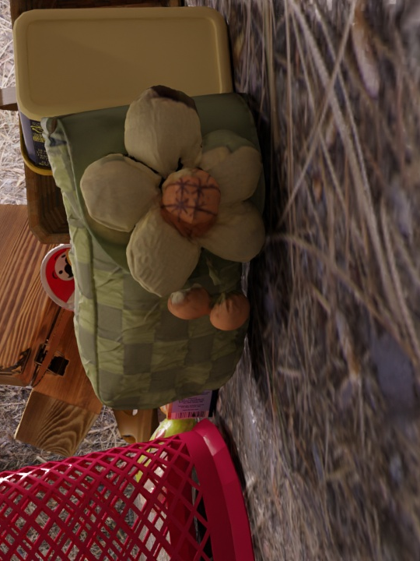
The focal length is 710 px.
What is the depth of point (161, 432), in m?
0.67
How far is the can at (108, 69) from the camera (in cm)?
46.6
